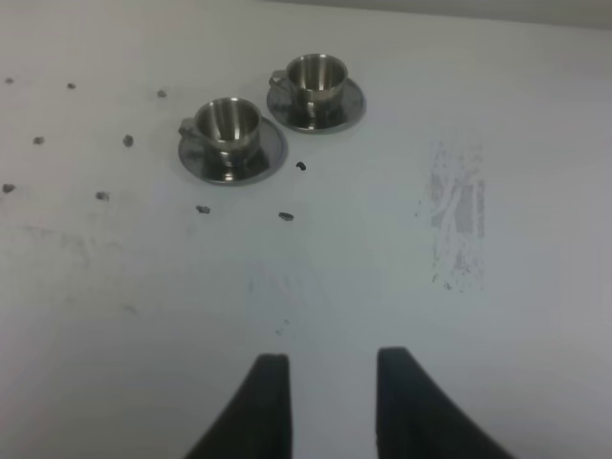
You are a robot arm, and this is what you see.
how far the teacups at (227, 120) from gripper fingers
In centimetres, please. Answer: 42.6
